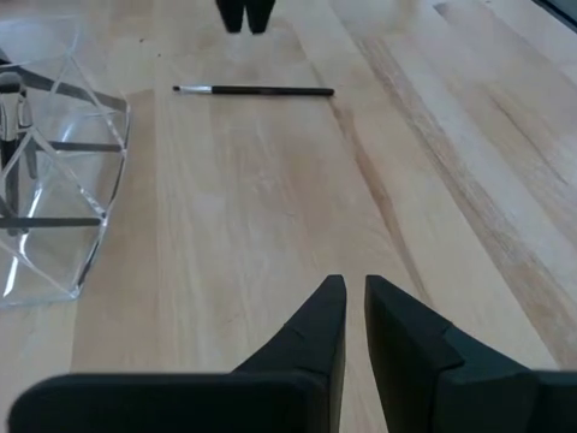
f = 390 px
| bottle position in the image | Not found |
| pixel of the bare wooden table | column 503, row 181 |
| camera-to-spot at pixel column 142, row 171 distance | 29.4 centimetres |
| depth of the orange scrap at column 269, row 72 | Not in view |
